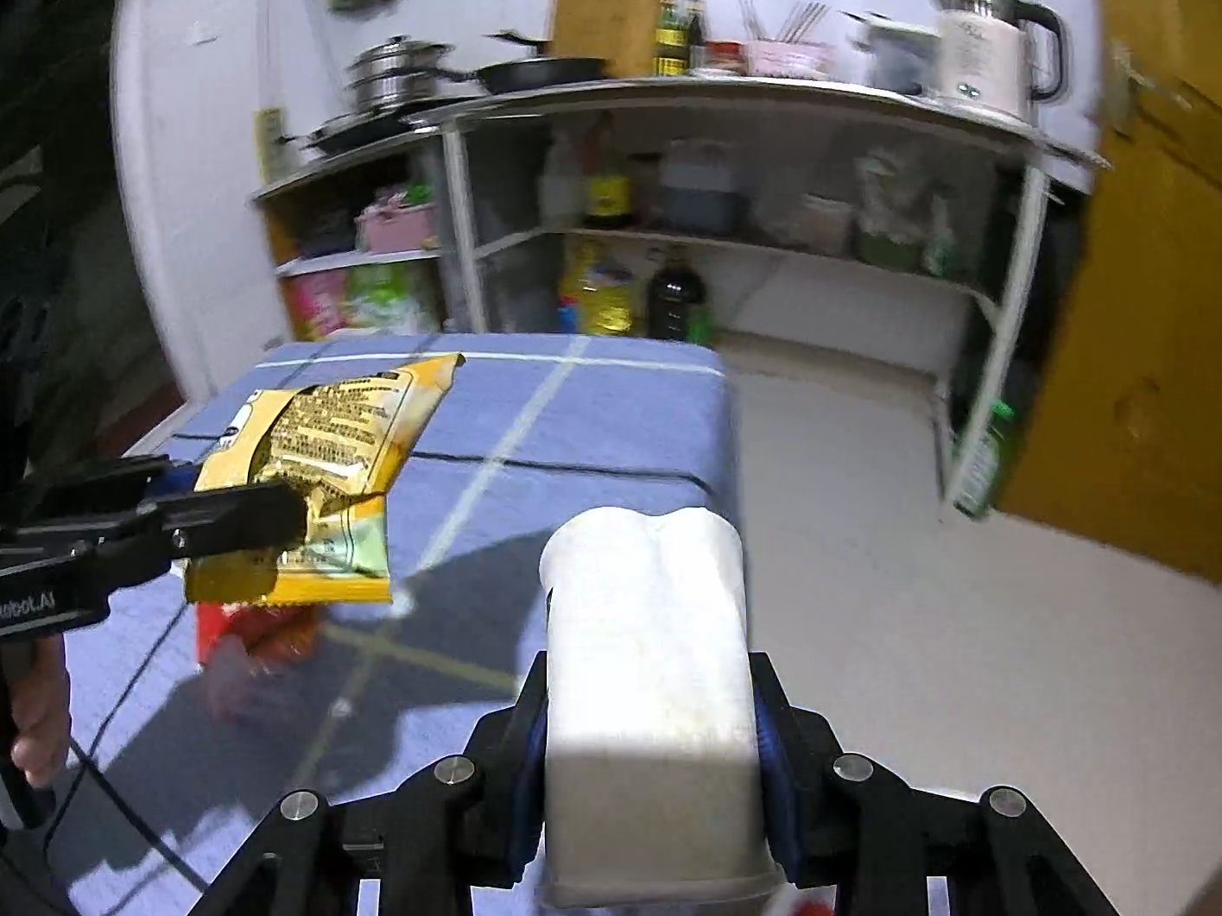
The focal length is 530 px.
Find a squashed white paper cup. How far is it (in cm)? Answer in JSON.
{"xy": [650, 691], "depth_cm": 8.9}
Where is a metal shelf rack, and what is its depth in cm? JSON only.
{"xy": [766, 246], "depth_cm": 94.2}
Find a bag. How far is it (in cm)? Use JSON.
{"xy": [322, 483], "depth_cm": 12.9}
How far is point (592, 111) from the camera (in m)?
0.890
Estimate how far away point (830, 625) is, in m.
0.754
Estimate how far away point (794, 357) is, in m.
1.289
